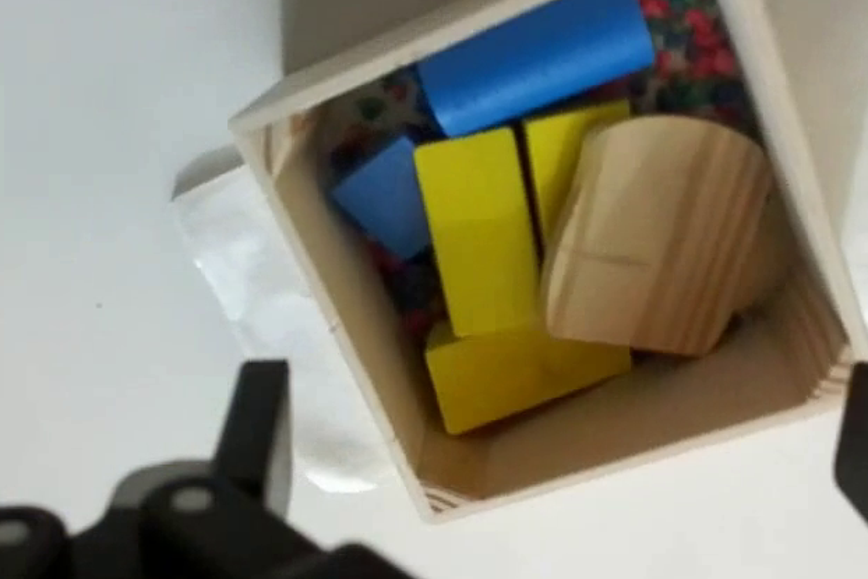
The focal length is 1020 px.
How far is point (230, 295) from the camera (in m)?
0.346
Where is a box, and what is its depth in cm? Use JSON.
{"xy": [674, 406], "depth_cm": 29.9}
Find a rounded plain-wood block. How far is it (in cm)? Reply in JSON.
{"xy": [649, 271], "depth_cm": 29.8}
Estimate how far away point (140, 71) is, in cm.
32.4
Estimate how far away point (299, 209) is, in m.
0.277
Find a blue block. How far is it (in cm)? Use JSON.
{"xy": [575, 43], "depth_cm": 26.9}
